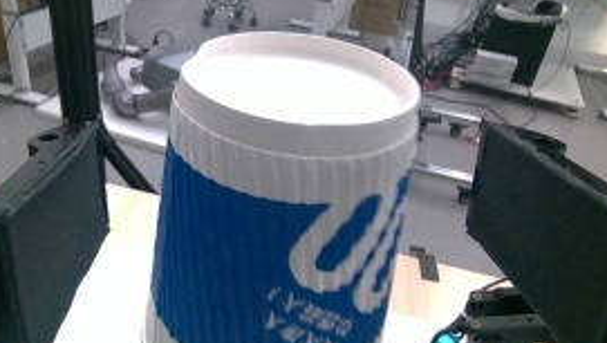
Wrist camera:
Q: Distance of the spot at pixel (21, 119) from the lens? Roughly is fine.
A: The spot at pixel (21, 119) has a depth from the camera of 183 cm.
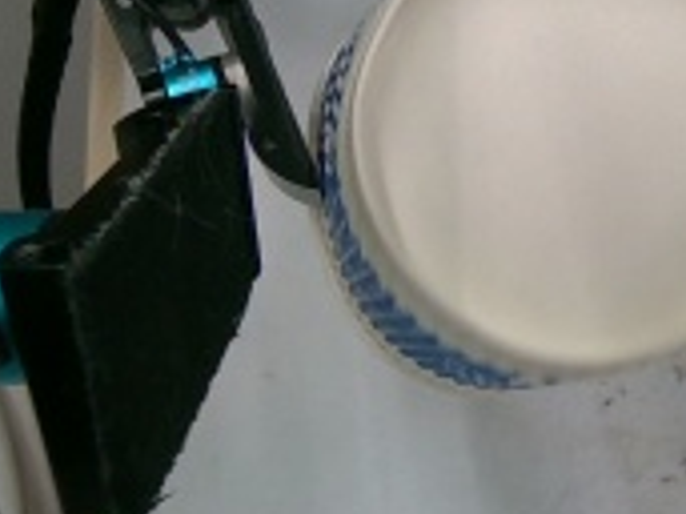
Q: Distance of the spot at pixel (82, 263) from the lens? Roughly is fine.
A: The spot at pixel (82, 263) has a depth from the camera of 8 cm.
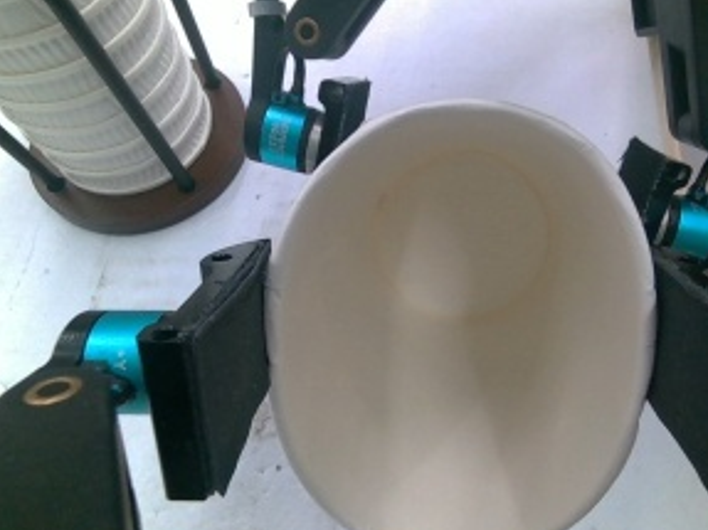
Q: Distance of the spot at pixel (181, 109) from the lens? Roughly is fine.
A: The spot at pixel (181, 109) has a depth from the camera of 24 cm.
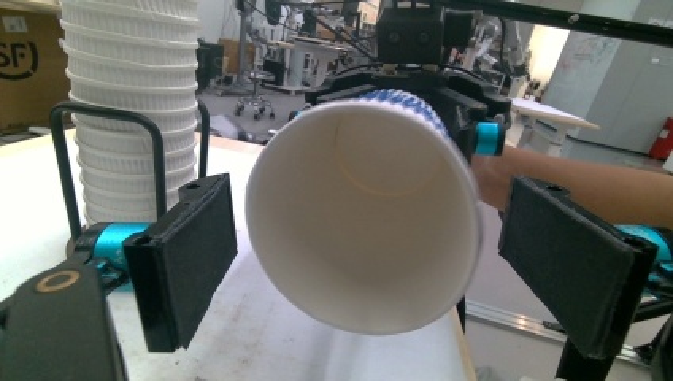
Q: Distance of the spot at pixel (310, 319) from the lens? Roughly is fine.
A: The spot at pixel (310, 319) has a depth from the camera of 25 cm.
